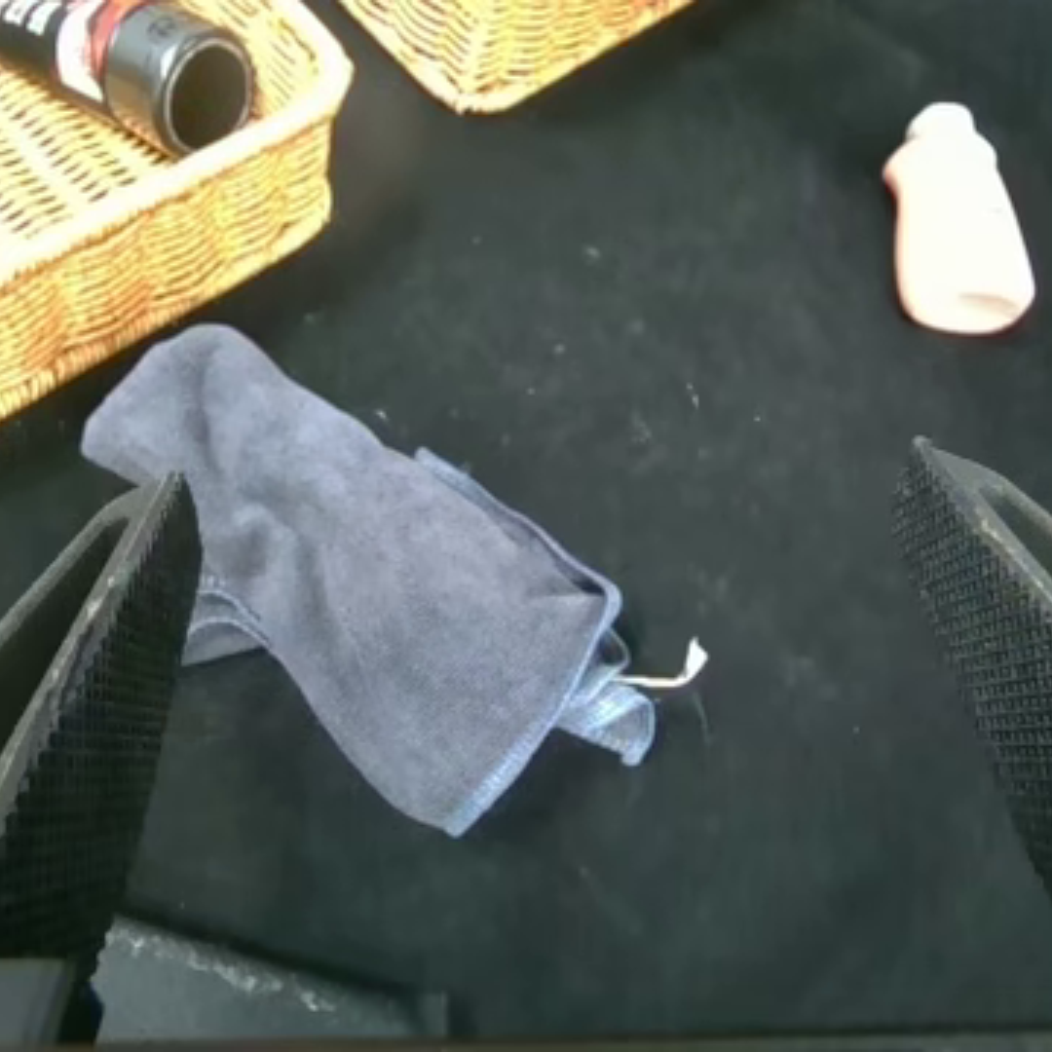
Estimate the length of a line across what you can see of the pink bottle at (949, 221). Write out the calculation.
True span ≈ 5.1 cm
Opposite edges: (897, 235), (1013, 206)
Span in pixels = √((1013 − 897)² + (235 − 206)²) = 120 px
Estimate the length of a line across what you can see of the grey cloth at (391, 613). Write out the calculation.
True span ≈ 16.0 cm
Opposite edges: (100, 410), (553, 726)
Span in pixels = √((553 − 100)² + (726 − 410)²) = 552 px
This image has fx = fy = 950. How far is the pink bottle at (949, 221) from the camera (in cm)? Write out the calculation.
Distance = focal length × true span ÷ span in pixels = 950 × 5.1 ÷ 120 = 40.4 cm
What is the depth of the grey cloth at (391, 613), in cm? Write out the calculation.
Distance = focal length × true span ÷ span in pixels = 950 × 16.0 ÷ 552 = 27.5 cm
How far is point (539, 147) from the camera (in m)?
0.417
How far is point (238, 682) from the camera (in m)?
0.293
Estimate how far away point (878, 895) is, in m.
0.299
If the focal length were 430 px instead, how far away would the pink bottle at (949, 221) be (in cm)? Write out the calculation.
Distance = focal length × true span ÷ span in pixels = 430 × 5.1 ÷ 120 = 18.3 cm
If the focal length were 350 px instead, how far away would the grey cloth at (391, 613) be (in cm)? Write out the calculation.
Distance = focal length × true span ÷ span in pixels = 350 × 16.0 ÷ 552 = 10.1 cm
